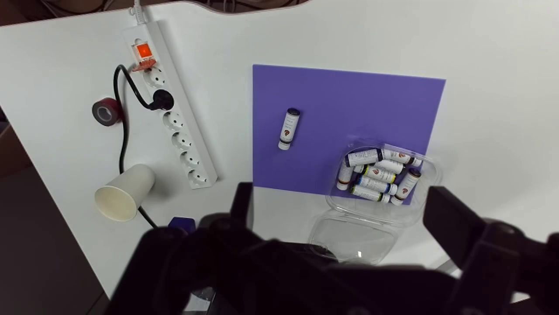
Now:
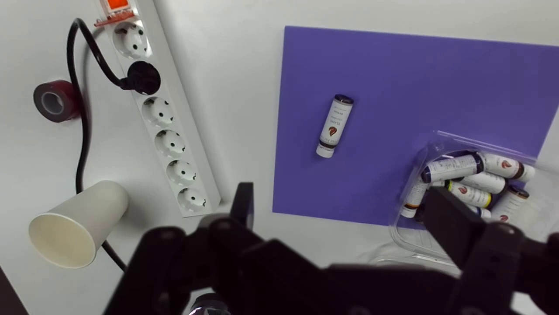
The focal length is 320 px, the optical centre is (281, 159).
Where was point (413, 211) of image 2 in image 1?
[345, 185]
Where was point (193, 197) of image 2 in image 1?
[198, 176]
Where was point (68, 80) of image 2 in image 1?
[113, 98]
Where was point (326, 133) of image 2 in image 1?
[283, 134]
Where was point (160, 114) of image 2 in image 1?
[174, 121]
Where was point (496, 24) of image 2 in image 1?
[388, 64]
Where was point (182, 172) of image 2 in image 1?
[190, 159]
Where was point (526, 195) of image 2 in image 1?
[419, 175]
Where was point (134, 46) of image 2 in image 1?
[156, 78]
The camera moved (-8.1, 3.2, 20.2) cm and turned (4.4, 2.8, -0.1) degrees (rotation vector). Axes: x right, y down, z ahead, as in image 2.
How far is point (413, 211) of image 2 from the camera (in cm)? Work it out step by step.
Same point in image 1: (345, 185)
Lens distortion: small
Without the rotation = (345, 185) rotated by (-4.4, -2.8, 0.1) degrees = (329, 210)
Disparity in x = 329 - 413 = -84 px
Pixels from centre = 329 - 281 = 48 px
Depth = (focal length · move right - pixels from centre · move ahead) / disparity = (320 · (-8.1) - 48 · 20.2) / (-84) = (-2592 - 969.6) / (-84) = -3561.6 / (-84) = 42.4 cm
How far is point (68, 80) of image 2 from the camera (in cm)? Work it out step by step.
Same point in image 1: (113, 98)
Lens distortion: small
Without the rotation = (113, 98) rotated by (-4.4, -2.8, 0.1) degrees = (95, 122)
Disparity in y = 122 - 80 = 42 px
Pixels from centre = 122 - 159 = -37 px
Depth = (focal length · move down - pixels from centre · move ahead) / disparity = (320 · 3.2 - (-37) · 20.2) / 42 = (1024 - (-747.4)) / 42 = 1771.4 / 42 = 42.2 cm
